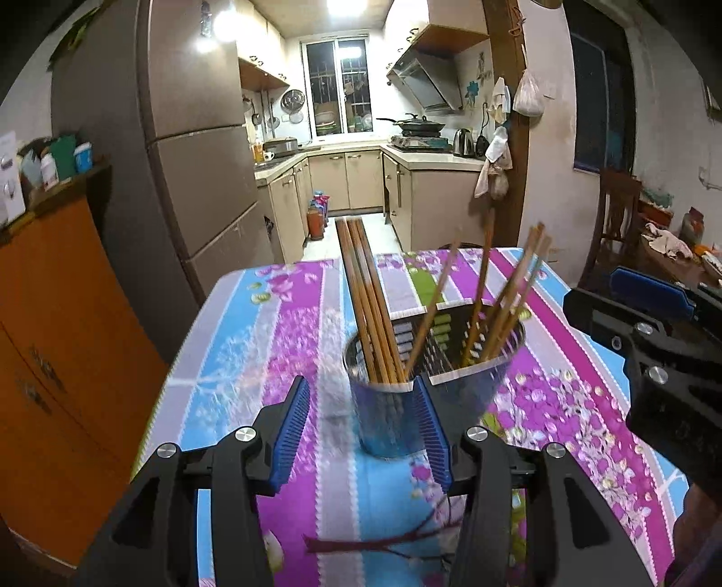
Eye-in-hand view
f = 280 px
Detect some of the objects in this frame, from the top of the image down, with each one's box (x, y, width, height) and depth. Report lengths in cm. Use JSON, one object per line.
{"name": "range hood", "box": [391, 51, 72, 63], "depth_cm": 150.3}
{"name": "black frying pan", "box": [377, 114, 68, 21], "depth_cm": 180.6}
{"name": "electric kettle", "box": [453, 128, 23, 30], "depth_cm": 156.7}
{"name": "gas stove", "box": [390, 135, 61, 18], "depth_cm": 177.8}
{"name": "white plastic bag", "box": [489, 169, 20, 31], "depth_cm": 124.3}
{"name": "wooden chopstick", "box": [336, 218, 44, 165], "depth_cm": 20.9}
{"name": "wooden chopstick", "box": [352, 219, 52, 164], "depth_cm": 22.8}
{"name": "wooden chopstick", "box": [348, 221, 49, 162], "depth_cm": 22.3}
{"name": "wooden chopstick", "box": [480, 224, 65, 138], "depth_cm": 22.4}
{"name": "wooden chopstick", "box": [404, 231, 57, 150], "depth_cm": 23.9}
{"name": "wooden chopstick", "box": [490, 236, 62, 122], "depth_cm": 21.6}

